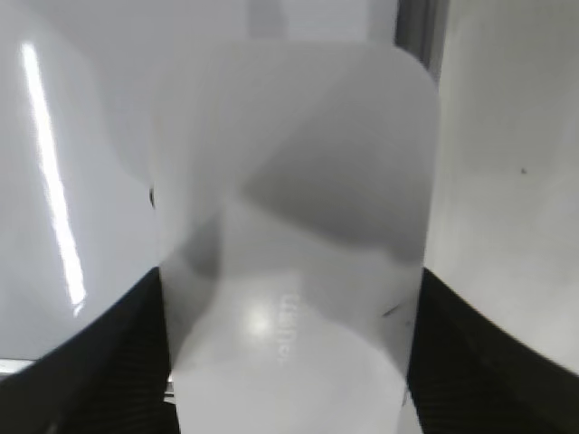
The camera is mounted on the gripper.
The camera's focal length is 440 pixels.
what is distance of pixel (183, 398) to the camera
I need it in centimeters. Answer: Approximately 12.0 cm.
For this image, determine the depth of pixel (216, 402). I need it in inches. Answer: Approximately 4.8 in.
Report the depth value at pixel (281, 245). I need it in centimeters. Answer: Approximately 10.2 cm.
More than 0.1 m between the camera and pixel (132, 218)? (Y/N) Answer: Y.
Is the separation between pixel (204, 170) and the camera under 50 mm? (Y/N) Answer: N.
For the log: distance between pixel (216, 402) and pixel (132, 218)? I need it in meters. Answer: Approximately 0.128 m.
